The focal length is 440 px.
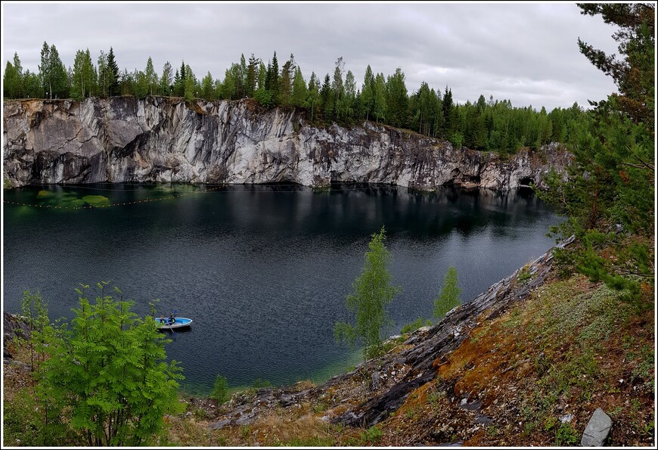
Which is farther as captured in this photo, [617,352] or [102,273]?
[102,273]

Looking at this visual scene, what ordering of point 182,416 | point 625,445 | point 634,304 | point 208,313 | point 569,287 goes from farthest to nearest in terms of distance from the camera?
point 208,313
point 182,416
point 569,287
point 634,304
point 625,445

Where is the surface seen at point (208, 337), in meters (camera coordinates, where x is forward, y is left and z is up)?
(33.28, 9.18, -8.57)

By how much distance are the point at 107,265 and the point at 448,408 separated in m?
42.9

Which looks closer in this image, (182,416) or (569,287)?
(569,287)

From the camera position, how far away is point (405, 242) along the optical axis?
6088 cm

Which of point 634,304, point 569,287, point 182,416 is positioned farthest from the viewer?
point 182,416

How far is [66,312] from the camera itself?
116 feet

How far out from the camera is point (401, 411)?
50.5 ft

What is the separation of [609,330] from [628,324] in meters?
0.52

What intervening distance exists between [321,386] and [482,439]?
14.5 metres

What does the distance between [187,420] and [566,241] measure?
21.1 metres

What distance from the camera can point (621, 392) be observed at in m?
10.4

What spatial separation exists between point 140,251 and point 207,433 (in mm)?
39222

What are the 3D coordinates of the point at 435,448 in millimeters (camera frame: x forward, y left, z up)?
(9773, -2374, -5001)

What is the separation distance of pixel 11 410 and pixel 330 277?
33.2 meters

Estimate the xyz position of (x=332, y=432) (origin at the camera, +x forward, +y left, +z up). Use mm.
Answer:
(16125, -125, -7637)

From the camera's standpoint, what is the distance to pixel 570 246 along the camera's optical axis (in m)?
21.2

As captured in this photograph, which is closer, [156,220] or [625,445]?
[625,445]

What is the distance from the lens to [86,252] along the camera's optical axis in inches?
1980

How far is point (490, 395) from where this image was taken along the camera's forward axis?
1324cm

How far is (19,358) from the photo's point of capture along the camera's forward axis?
21.9 metres

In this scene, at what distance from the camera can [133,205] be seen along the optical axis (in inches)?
3041
